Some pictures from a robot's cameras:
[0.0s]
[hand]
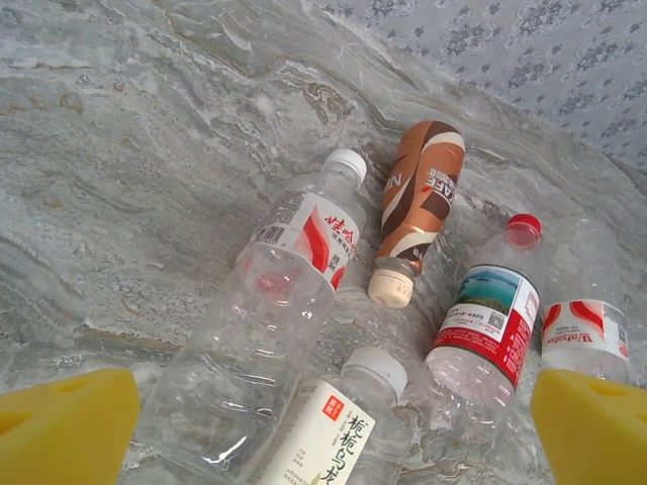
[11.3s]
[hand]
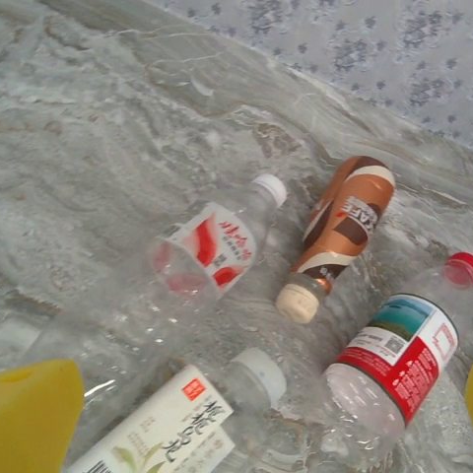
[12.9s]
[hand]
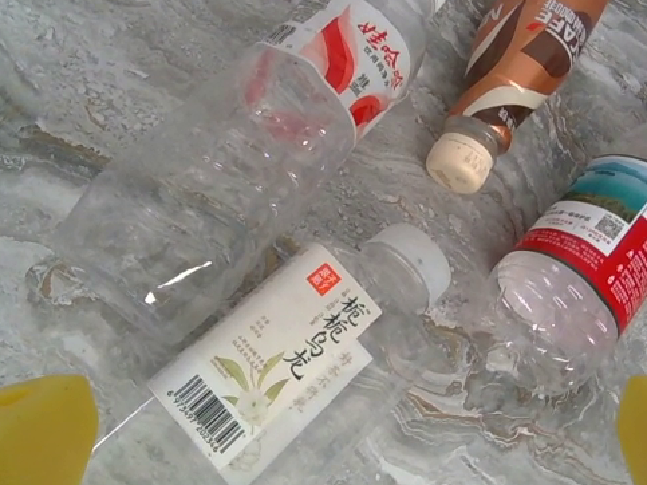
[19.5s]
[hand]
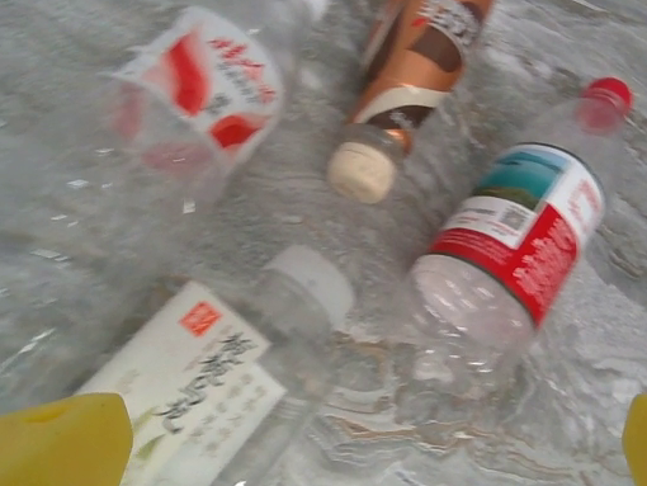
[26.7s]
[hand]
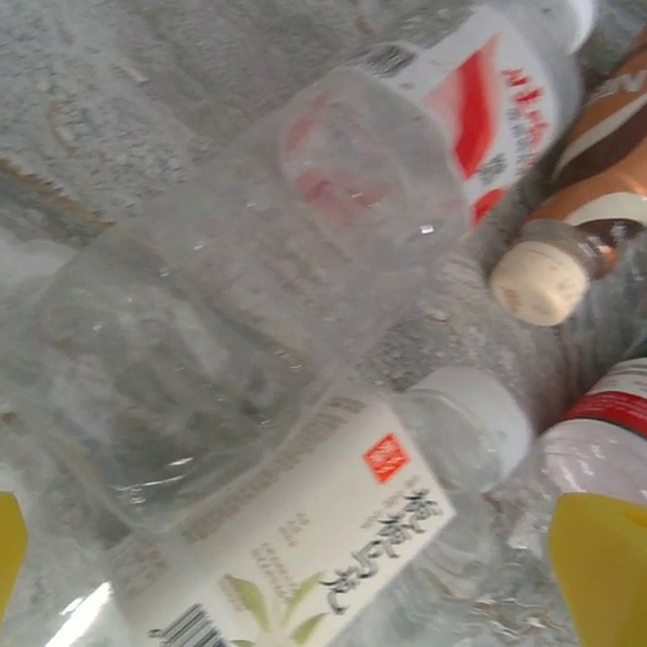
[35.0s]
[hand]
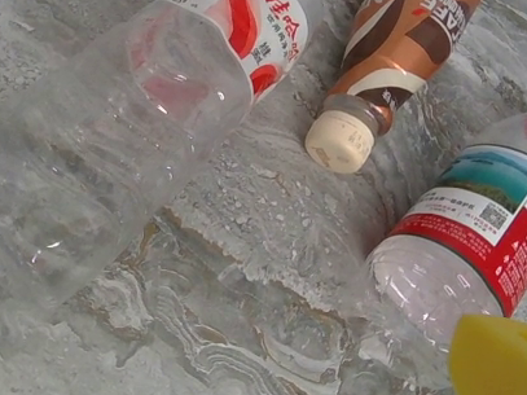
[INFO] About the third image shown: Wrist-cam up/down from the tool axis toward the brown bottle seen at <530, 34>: up
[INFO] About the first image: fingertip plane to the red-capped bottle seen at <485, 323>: 17 centimetres
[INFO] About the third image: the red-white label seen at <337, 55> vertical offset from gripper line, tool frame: up by 4 centimetres
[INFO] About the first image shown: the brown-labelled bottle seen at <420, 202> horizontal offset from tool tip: right by 7 centimetres
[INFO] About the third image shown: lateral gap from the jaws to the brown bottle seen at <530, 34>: right by 9 centimetres
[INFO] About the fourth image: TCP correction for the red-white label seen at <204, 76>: left by 6 centimetres and up by 5 centimetres
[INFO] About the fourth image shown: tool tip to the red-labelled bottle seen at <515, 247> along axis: 13 centimetres
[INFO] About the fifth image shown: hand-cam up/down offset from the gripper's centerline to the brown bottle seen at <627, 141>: up by 5 centimetres
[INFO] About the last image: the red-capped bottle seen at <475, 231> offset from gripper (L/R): right by 13 centimetres
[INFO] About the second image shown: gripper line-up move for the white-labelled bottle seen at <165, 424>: left by 6 centimetres and down by 11 centimetres
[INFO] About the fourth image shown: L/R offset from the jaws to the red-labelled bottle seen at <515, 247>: right by 6 centimetres
